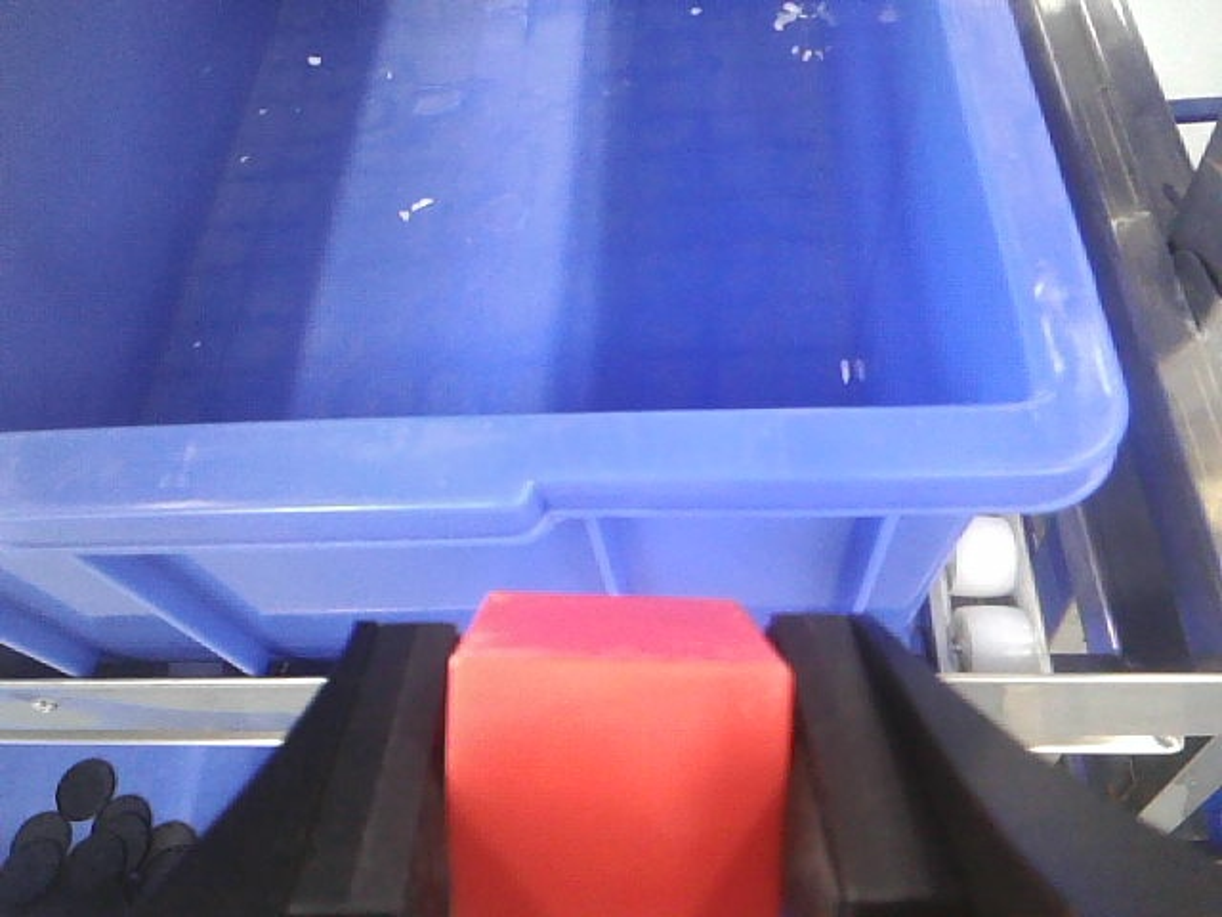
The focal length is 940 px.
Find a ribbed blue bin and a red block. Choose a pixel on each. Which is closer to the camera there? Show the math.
Ribbed blue bin: pixel (409, 306), depth ~ 44.2 cm
Red block: pixel (617, 730), depth ~ 9.4 cm
Compare the depths: 9.4 < 44.2
Answer: red block
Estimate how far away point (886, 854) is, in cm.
7.5
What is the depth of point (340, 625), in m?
0.311
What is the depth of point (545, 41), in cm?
53.6
